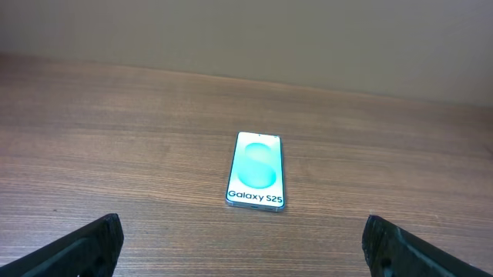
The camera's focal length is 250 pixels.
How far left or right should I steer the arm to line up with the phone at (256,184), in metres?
Something like 0.012 metres right.
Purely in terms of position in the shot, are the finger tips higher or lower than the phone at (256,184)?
The finger tips are lower in the shot.
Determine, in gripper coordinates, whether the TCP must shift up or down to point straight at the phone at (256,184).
Move the gripper down.
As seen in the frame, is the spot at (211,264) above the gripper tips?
No.
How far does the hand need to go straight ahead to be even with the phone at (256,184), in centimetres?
About 18.4 centimetres, forward only.
